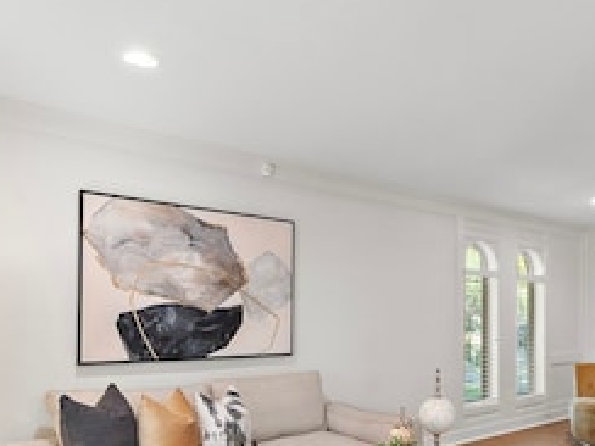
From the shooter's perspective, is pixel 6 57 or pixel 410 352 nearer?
pixel 6 57

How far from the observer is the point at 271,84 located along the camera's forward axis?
10.2 feet

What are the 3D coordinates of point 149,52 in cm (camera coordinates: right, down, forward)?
(-59, -73, 289)

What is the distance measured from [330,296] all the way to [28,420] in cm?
219

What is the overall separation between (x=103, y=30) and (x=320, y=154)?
6.01 ft

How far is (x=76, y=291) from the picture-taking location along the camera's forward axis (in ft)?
12.0

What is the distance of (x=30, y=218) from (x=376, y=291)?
101 inches

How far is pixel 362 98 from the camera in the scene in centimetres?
320

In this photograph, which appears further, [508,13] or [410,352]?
[410,352]

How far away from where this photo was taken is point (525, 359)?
6030 mm

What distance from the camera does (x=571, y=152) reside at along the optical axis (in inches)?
149

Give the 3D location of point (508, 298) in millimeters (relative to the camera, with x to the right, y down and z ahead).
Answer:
(2389, 848, 5855)

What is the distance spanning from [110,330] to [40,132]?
3.90 ft

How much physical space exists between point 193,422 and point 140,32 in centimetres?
197

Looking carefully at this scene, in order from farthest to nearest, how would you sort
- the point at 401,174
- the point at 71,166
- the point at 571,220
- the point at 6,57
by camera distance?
the point at 571,220
the point at 401,174
the point at 71,166
the point at 6,57

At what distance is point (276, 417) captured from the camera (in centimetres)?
380

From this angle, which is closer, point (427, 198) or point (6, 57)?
point (6, 57)

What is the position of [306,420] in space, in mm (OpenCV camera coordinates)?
(101, 1423, 3914)

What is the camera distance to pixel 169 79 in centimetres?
316

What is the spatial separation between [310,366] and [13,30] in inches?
110

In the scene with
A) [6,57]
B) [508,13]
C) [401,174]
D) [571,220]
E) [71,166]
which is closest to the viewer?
[508,13]

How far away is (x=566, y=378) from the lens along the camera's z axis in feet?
20.5

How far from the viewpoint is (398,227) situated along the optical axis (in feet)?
16.7
